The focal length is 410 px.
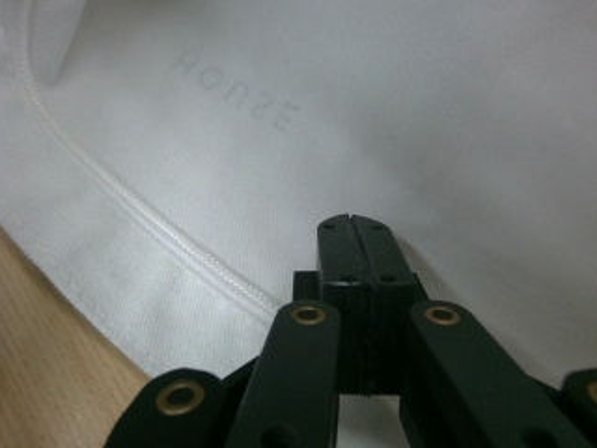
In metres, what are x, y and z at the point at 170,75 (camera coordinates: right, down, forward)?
(-0.048, -0.056, 0.154)

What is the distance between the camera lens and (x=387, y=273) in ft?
0.256

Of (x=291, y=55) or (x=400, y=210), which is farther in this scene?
(x=291, y=55)

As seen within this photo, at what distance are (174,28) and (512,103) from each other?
4.97 inches

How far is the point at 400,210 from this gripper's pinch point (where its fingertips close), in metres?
0.019

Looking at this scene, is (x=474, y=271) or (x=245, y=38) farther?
(x=245, y=38)

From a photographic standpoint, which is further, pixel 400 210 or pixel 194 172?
pixel 194 172

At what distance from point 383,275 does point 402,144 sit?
0.065 metres

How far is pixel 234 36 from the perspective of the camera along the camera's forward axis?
15.2 cm

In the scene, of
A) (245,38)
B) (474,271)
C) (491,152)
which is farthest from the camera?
(245,38)

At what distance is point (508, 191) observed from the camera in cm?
11.9

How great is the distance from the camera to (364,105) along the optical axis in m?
0.136

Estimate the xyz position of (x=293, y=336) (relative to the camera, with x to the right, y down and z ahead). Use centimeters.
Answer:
(-0.1, 1.8, 6.4)

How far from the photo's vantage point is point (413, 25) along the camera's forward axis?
0.430 feet

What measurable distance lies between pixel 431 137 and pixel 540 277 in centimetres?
5.8

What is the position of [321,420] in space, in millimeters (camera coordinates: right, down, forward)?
(3, 24, 48)

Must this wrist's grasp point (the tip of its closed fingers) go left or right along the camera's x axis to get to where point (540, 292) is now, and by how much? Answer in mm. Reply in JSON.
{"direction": "right", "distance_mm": 45}

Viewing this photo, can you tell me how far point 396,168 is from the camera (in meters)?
0.116

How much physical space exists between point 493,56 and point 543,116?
0.080ft

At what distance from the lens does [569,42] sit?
0.118 metres

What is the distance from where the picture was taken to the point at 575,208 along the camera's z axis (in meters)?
0.119

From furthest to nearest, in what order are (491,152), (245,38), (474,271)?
(245,38) > (491,152) > (474,271)

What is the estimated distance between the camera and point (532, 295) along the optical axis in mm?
97

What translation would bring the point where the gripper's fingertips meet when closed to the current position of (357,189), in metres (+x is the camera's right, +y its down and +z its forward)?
(0.004, -0.017, 0.009)

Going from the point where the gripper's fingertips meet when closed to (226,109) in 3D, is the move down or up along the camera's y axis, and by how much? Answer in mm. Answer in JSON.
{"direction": "up", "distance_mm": 46}

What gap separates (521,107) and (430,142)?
0.029 meters

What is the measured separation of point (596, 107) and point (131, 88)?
6.25 inches
